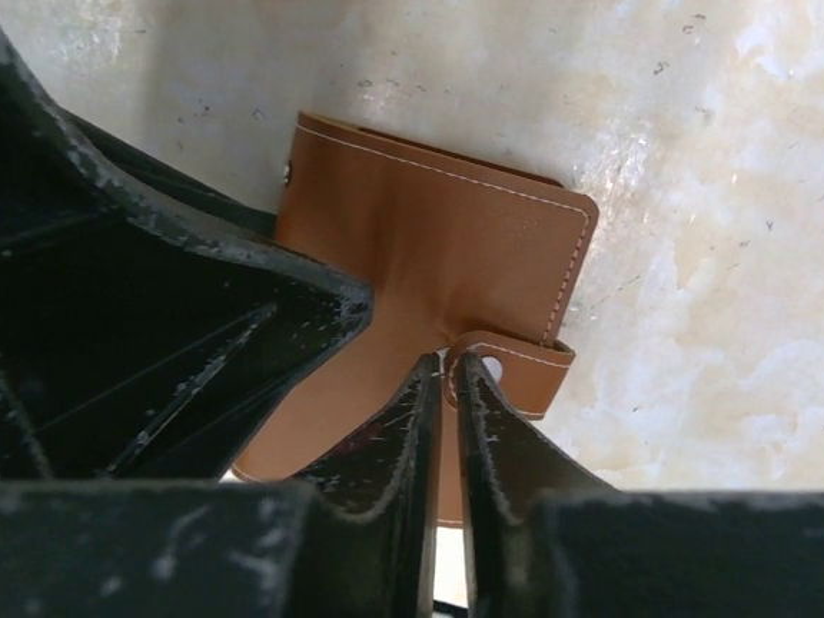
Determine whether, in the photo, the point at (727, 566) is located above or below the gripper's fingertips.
below

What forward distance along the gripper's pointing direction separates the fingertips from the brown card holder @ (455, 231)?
roughly 28mm

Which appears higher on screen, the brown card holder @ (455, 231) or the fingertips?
the brown card holder @ (455, 231)

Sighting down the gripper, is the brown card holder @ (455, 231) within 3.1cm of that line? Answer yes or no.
yes

